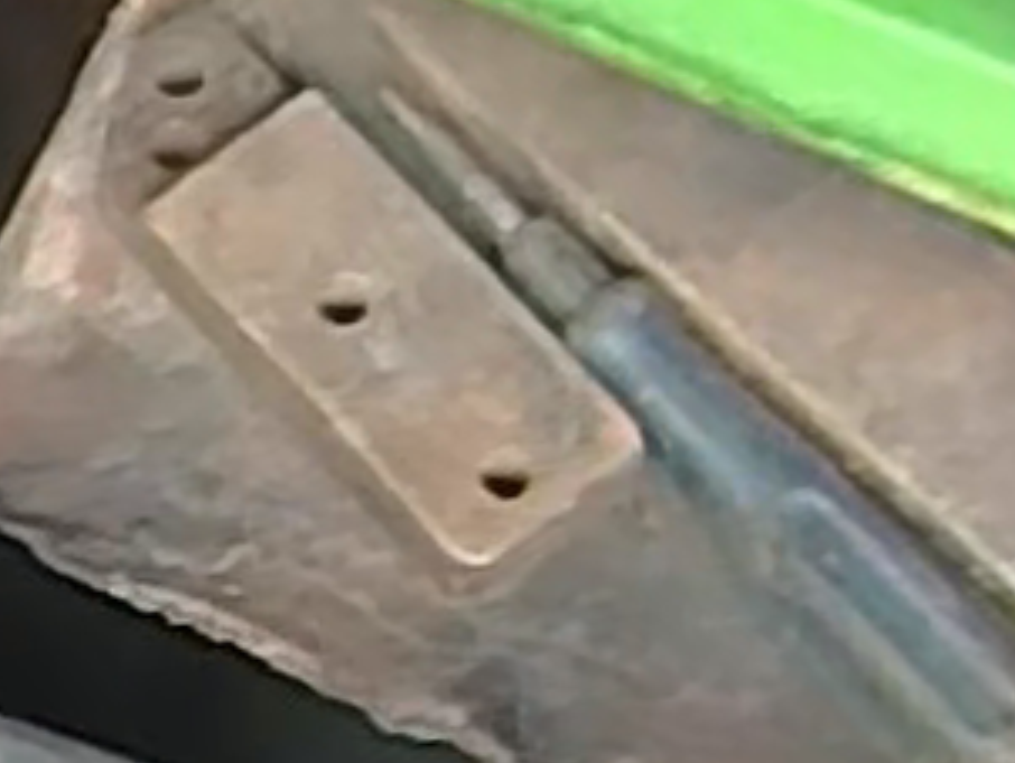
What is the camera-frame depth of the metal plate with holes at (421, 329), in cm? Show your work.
Opposite edges: (213, 153), (565, 518)
True span across the line of sight ≈ 8.3 cm
Span in pixels = √((565 - 213)² + (518 - 153)²) = 507 px
Focal length ≈ 2460 px
Depth = focal length × true span / span in pixels = 2460 × 8.3 / 507 = 40.3 cm
